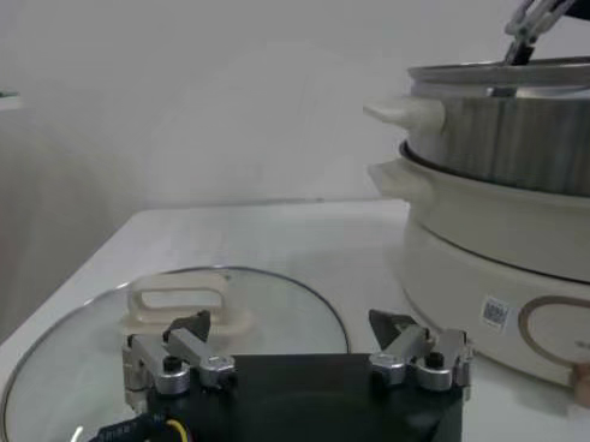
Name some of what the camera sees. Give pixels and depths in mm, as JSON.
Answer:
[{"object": "cover", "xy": [279, 315], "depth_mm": 389}]

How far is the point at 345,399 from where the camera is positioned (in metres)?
0.141

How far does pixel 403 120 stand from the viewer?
303 mm

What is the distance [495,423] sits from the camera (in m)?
0.276

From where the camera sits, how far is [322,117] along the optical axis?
2.149 ft

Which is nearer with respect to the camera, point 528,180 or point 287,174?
point 528,180

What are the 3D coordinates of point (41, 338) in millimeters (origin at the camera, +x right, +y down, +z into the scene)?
(-241, 111, 357)

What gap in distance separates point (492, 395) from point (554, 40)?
57.5 centimetres

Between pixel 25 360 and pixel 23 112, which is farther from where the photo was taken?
pixel 23 112

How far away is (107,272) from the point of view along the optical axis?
0.488m

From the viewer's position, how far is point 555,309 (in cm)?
26.8

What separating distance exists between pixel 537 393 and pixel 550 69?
0.224 meters

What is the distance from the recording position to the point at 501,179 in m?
0.266

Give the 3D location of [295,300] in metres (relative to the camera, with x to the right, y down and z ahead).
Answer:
(-0.001, 0.083, 0.409)

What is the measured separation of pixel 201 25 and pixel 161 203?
0.303 m

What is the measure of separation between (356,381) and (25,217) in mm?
763

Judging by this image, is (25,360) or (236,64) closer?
(25,360)

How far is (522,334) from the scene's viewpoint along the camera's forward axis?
0.286 meters
